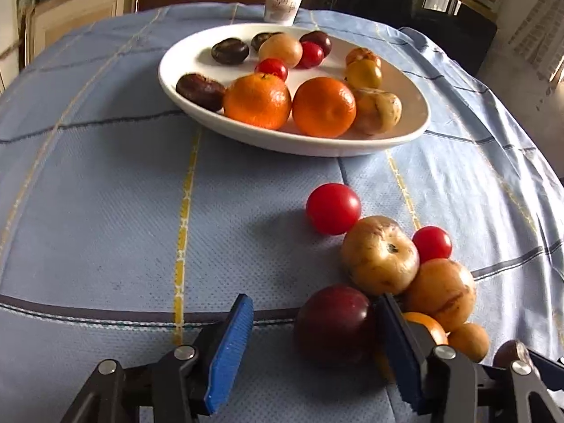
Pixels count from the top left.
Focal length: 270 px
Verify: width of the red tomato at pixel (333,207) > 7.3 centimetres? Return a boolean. false
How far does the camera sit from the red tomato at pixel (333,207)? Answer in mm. 150 millimetres
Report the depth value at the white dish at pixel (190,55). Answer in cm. 21.3 centimetres
